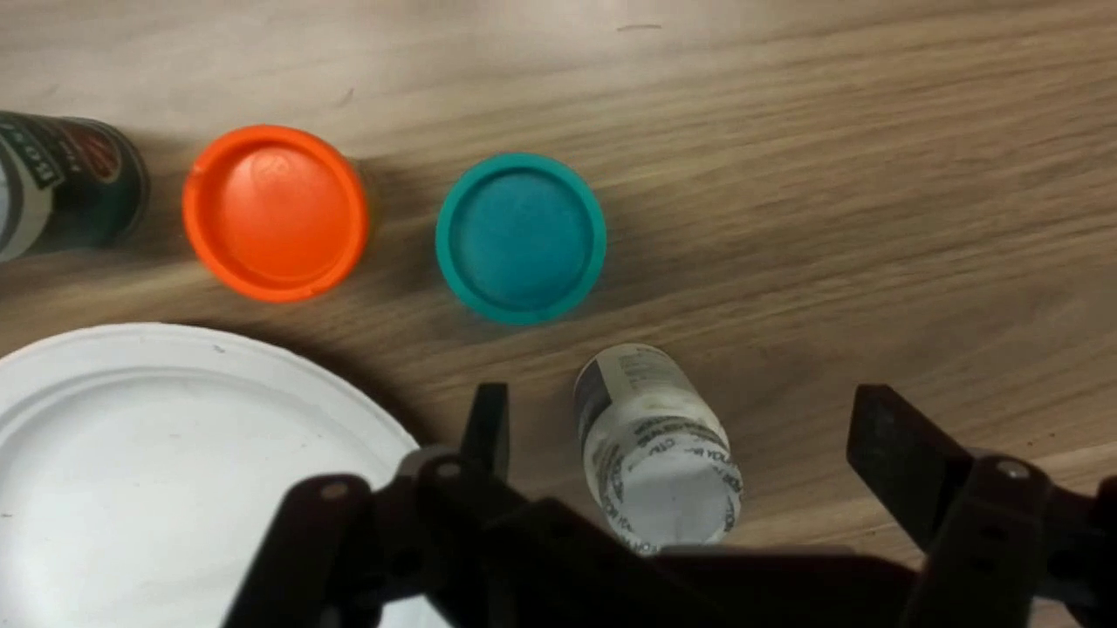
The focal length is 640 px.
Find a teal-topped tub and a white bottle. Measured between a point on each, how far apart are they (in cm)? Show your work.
Teal-topped tub: at (521, 239), depth ≈ 19.5 cm
White bottle: at (660, 444), depth ≈ 17.6 cm
Offset across the image ≈ 7.1 cm
Depth offset = 19.5 - 17.6 = 1.9 cm
Distance = sqrt(offset across the image^2 + depth offset^2) = sqrt(7.1^2 + 1.9^2) = 7.3 cm
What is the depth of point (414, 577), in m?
0.114
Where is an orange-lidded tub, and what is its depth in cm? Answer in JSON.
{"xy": [277, 214], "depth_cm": 18.7}
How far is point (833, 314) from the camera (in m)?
0.256
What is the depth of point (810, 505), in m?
0.275
